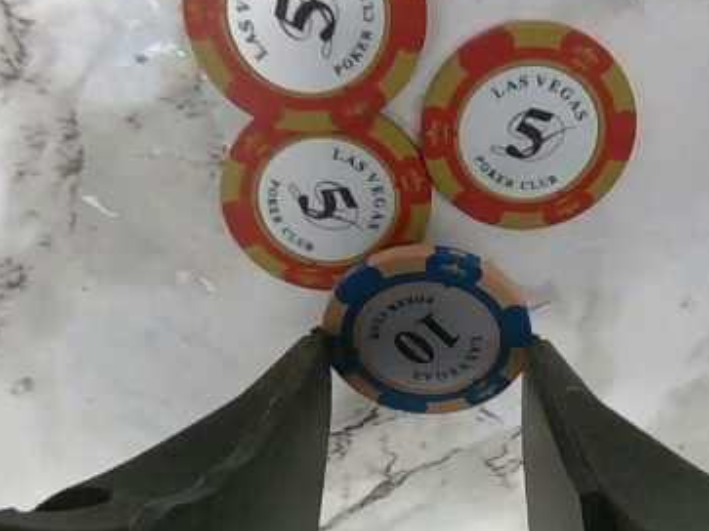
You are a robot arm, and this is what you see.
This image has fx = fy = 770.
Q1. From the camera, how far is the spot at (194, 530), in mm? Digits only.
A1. 69

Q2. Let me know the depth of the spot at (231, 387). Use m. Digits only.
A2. 0.176

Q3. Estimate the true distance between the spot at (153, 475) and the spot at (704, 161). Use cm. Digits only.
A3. 11.3

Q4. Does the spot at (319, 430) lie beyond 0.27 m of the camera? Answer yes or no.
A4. No

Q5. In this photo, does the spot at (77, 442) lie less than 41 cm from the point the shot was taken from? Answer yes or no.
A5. Yes

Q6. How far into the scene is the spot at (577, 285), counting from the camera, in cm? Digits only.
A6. 15.7

